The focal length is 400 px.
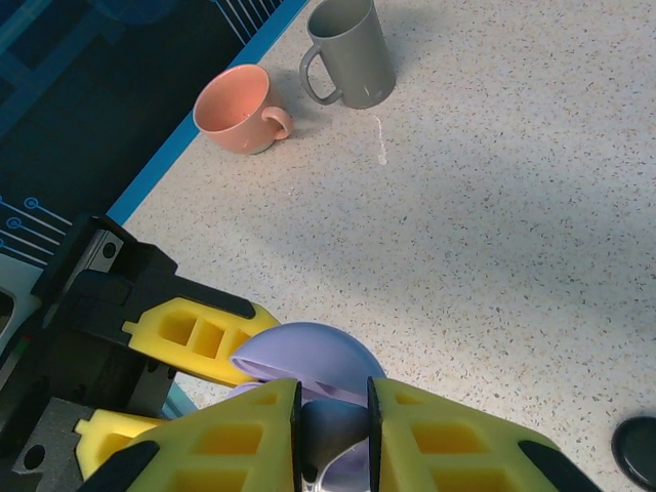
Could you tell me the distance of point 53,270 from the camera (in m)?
0.135

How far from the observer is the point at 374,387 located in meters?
0.083

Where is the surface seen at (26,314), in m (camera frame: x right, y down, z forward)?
(-0.098, 0.021, 0.128)

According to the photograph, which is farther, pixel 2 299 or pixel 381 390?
pixel 2 299

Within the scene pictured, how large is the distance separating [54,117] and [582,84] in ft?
2.213

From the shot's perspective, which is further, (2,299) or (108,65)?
(108,65)

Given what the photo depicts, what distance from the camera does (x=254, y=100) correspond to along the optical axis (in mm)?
568

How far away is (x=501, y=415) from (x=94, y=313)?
0.315 m

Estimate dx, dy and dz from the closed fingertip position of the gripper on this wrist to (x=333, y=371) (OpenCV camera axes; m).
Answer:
(0.000, -0.004, 0.009)

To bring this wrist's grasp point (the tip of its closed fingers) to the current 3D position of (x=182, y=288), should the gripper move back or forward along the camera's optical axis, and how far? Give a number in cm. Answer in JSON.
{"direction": "forward", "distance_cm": 3.6}

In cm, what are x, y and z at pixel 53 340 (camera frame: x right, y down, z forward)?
(-8.5, 2.8, 12.2)

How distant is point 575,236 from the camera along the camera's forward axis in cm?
36.3

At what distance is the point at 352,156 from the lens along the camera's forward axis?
0.505 metres

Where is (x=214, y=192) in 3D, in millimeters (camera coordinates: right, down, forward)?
(-164, -83, 572)

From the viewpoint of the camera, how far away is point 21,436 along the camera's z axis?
116 millimetres

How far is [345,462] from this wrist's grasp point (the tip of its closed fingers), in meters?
0.016

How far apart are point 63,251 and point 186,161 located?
1.734 feet

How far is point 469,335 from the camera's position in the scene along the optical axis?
1.183ft

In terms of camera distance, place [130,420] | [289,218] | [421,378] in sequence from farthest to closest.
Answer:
[289,218] → [421,378] → [130,420]

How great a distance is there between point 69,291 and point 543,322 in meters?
0.347

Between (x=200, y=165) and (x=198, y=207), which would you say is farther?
(x=200, y=165)

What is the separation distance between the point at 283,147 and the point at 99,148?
303mm

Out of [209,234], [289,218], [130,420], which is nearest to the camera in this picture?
[130,420]

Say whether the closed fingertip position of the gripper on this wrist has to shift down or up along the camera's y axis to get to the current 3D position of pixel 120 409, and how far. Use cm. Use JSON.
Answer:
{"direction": "down", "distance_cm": 2.6}

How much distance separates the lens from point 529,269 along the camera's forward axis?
0.366 metres

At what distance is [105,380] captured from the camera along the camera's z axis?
0.142 meters

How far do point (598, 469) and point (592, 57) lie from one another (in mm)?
410
